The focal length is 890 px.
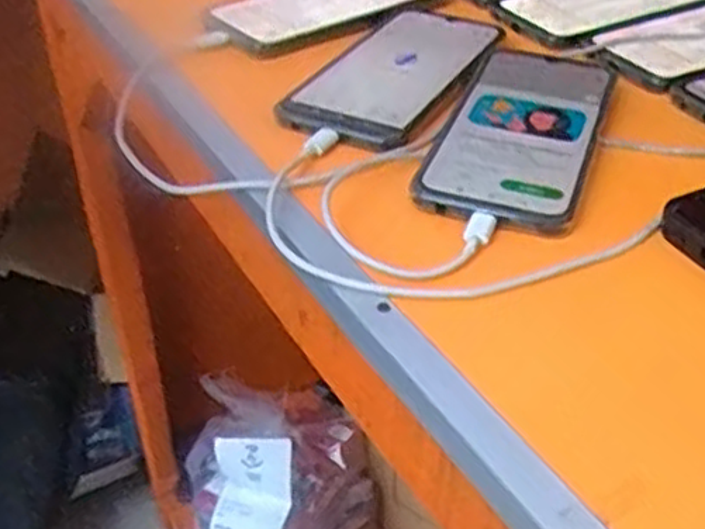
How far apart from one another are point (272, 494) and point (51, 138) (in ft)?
2.314

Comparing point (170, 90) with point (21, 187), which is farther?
point (21, 187)

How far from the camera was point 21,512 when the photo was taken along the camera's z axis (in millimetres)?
1243

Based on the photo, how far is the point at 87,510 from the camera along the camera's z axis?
127.4cm

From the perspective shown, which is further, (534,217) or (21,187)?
(21,187)

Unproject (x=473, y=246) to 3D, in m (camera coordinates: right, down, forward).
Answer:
(0.055, -0.008, 0.402)

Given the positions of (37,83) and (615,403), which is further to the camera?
(37,83)

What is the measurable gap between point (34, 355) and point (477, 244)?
105.8cm

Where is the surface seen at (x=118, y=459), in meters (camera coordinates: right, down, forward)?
(-0.331, 0.277, 1.285)

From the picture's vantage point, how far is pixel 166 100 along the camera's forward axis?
1.817ft

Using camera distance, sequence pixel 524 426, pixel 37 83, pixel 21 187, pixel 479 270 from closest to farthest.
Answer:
pixel 524 426 → pixel 479 270 → pixel 37 83 → pixel 21 187

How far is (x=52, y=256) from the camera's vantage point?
157.1 centimetres

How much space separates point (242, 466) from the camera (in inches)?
36.60

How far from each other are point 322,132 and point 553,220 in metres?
0.136

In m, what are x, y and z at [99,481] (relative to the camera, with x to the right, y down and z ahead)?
(-0.356, 0.306, 1.275)

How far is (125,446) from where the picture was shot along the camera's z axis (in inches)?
51.60

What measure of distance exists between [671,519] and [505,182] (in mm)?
192

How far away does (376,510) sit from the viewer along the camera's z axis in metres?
1.060

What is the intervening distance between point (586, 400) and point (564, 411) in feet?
0.034

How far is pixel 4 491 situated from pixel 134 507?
0.174m

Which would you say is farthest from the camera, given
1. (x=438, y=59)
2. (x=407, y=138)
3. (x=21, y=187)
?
(x=21, y=187)

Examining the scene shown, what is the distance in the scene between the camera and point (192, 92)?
55.8 cm

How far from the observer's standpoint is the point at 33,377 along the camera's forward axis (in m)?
1.306
